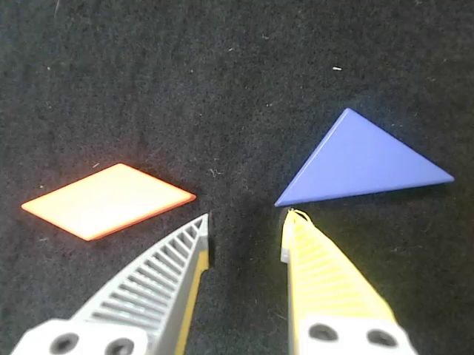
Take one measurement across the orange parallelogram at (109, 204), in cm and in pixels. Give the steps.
Actual span ≈ 2.9 cm
Edges: (97, 173), (119, 229)
Span in pixels = sqrt((119 - 97)^2 + (229 - 173)^2) = 60 px
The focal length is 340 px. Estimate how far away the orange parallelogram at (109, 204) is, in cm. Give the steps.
Distance from the camera = focal length * actual span / span in pixels = 340 * 2.9 / 60 = 16.4 cm
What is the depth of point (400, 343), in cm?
7.2
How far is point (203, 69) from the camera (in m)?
0.154
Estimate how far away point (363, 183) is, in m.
0.129
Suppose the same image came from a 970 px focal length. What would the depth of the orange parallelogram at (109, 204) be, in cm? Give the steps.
Distance from the camera = focal length * actual span / span in pixels = 970 * 2.9 / 60 = 46.9 cm
